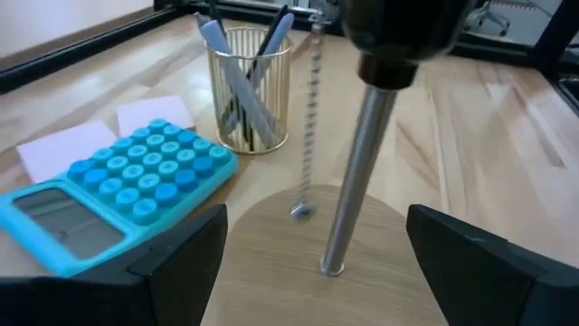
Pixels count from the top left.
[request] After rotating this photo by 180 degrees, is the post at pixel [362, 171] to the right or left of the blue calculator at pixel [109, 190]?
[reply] Left.
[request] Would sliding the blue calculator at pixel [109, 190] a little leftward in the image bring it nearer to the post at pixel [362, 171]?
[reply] No.
